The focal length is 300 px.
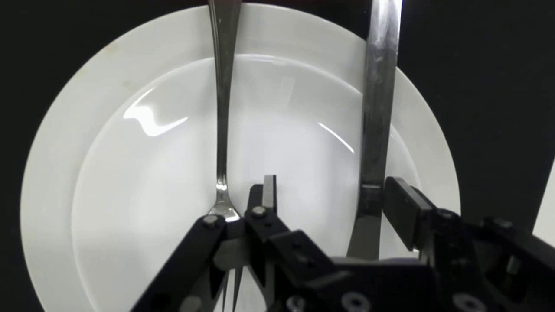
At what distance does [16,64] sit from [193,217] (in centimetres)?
13.6

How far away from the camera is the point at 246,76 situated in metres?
0.164

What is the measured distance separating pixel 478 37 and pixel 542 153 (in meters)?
0.082

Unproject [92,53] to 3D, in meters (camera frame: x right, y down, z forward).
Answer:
(-0.105, -0.059, 0.172)

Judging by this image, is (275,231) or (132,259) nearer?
(275,231)

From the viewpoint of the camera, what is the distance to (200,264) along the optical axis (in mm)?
91

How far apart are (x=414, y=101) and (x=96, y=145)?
174mm

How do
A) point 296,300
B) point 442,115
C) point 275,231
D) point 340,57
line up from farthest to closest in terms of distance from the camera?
point 442,115, point 340,57, point 275,231, point 296,300

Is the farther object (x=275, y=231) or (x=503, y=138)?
(x=503, y=138)

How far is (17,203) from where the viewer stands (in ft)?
0.603

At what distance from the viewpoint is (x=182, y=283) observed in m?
0.083

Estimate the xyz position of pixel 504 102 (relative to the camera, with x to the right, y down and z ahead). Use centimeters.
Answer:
(13.8, -3.2, 17.8)

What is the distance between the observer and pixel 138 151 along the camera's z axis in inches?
6.63

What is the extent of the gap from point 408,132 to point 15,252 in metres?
0.249

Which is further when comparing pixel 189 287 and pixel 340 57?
pixel 340 57

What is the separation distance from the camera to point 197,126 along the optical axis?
0.170 meters

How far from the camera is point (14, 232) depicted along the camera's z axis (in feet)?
0.610

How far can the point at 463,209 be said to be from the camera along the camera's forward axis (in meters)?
0.186

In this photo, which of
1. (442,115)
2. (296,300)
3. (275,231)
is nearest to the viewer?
(296,300)

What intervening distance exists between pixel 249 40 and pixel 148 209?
0.113m

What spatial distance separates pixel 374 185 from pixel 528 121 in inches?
4.16

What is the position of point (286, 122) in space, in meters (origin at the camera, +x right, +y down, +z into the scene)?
(0.008, -0.019, 0.171)

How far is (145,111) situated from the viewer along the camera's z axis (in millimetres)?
164
